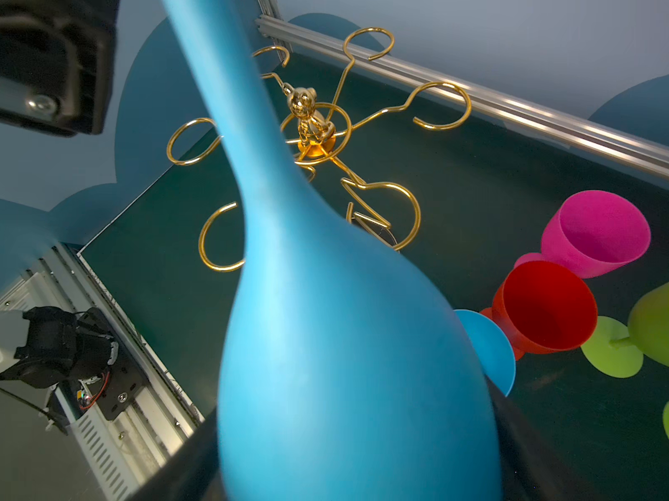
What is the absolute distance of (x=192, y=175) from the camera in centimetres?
68.0

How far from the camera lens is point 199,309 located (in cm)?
53.9

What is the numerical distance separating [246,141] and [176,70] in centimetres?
79.5

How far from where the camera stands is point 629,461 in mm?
329

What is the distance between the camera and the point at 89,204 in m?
0.692

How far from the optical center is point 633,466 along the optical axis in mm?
326

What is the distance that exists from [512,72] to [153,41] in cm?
73.2

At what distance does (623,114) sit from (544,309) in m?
0.361

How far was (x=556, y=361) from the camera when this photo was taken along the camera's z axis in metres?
0.381

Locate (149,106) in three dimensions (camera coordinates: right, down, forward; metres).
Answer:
(-0.424, -0.315, 0.668)

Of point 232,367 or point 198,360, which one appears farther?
point 198,360

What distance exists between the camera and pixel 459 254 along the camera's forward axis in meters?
0.468

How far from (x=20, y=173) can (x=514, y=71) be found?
3.108 feet

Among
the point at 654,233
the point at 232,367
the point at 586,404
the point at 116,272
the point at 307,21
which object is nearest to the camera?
the point at 232,367

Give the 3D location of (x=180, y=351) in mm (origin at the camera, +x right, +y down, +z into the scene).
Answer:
(-261, 159, 517)

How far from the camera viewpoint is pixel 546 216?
45.7 cm

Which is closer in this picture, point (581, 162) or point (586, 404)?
point (586, 404)
